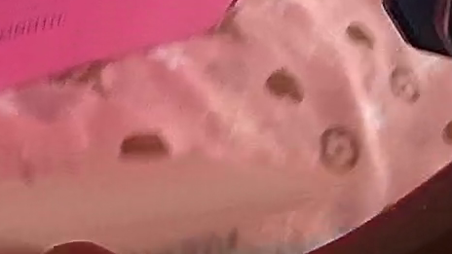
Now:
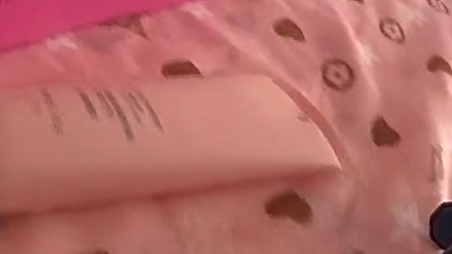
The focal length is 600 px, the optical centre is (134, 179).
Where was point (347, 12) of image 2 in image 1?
[354, 59]
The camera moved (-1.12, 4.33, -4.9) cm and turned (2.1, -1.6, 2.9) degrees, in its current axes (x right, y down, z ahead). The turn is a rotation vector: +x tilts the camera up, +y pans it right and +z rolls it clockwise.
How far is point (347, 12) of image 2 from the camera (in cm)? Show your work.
Match in image 1: (354, 59)
Lens distortion: too large to triangulate
Depth by eye ~ 32.3 cm
